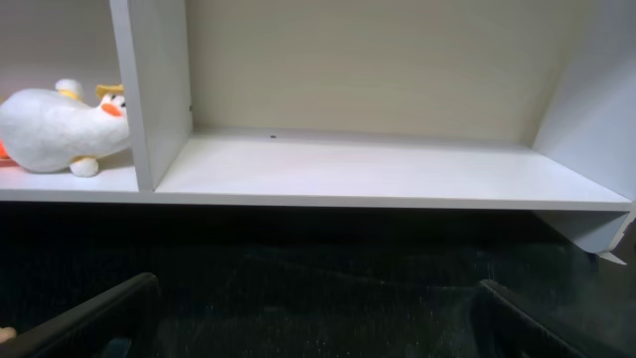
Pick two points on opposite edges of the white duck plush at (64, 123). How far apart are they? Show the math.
Real size ≈ 8.7 cm
Endpoints: (64, 80), (64, 168)
Size in pixels = 168 − 80 = 88 px
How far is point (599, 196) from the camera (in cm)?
37.9
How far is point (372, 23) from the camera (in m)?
0.43
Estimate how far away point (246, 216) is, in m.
0.45
